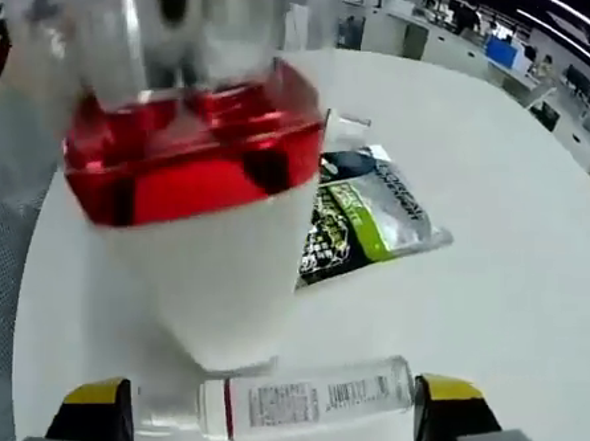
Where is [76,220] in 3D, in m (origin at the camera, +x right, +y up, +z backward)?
(-0.174, 0.006, -0.175)

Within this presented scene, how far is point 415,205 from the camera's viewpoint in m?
0.212

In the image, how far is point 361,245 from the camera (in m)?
0.178

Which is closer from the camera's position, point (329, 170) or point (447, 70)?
point (329, 170)

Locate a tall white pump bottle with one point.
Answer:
(203, 191)

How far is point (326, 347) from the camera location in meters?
0.135

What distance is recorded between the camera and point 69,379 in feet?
0.327

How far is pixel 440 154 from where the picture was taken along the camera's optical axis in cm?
28.3

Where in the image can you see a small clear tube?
(289, 403)

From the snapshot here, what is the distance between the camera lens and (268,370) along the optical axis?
0.408ft

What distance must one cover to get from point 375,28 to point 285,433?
385.0 centimetres

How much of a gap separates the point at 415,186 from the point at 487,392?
0.584ft

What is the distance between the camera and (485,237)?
0.206m

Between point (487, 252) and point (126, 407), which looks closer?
point (126, 407)

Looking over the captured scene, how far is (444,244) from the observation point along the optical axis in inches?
7.59

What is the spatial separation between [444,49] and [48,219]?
300.4cm

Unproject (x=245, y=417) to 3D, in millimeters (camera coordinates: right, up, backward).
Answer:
(-18, -74, -85)

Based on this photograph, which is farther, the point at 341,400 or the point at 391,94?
the point at 391,94

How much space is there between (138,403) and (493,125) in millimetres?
616

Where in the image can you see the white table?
(541,284)
